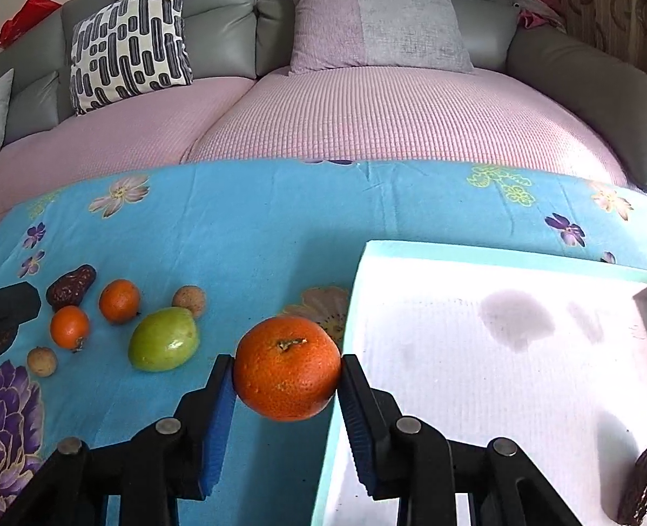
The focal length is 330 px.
(1) Quick one: depth of the green fruit at (162,346)? [cm] Format: JSON
Solution: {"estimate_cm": 18.1}
(2) Which is further into the scene, the teal-rimmed white tray at (501,261) or pixel (558,246)? Format: JSON
Solution: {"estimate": "pixel (558,246)"}
(3) What is the distance between the camera and pixel (319,299)? [cm] Format: JSON
Solution: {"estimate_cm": 23.0}
